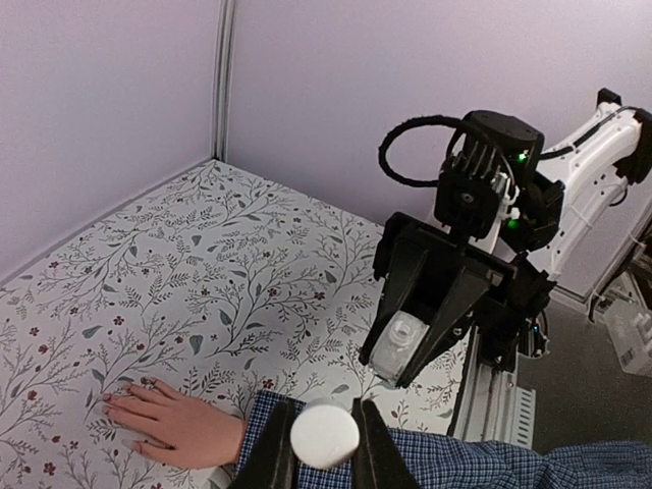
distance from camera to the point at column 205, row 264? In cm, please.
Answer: It's about 56.2 cm away.
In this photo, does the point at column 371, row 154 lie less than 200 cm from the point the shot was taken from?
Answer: yes
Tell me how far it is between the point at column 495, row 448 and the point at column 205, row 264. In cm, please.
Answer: Estimated: 50.9 cm.
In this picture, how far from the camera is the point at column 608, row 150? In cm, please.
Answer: About 31.1 cm from the camera.
